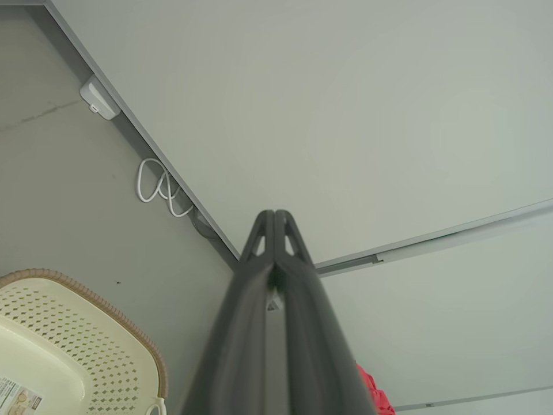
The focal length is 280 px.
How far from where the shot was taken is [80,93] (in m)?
0.647

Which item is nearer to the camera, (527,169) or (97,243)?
(97,243)

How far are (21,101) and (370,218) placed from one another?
0.838m

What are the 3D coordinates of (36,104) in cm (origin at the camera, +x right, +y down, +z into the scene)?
(-47.7, -20.4, 54.2)

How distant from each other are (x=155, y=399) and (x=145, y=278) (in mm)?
295

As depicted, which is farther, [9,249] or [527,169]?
[527,169]

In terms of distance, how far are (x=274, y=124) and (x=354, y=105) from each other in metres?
0.188

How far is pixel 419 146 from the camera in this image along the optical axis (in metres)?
0.662

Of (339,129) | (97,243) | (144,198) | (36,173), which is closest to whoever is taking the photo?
(36,173)

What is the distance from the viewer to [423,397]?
1378 millimetres

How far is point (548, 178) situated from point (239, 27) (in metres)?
0.830

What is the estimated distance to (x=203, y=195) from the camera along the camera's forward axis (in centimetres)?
80.6

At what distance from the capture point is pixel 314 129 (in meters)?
0.662

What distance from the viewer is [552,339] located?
101.3 centimetres

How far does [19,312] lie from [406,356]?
129.5cm

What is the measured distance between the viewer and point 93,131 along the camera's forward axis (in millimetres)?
650

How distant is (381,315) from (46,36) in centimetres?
127.9

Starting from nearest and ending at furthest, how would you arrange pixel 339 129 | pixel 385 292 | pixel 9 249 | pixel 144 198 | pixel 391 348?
1. pixel 9 249
2. pixel 339 129
3. pixel 144 198
4. pixel 385 292
5. pixel 391 348

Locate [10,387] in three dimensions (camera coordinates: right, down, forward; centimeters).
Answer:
(-36.7, 25.0, 37.7)

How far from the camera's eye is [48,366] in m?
0.426

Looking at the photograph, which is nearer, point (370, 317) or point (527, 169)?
point (527, 169)

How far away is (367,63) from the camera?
1.864 ft

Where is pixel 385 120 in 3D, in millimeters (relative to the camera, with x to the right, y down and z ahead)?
(253, -200, 635)
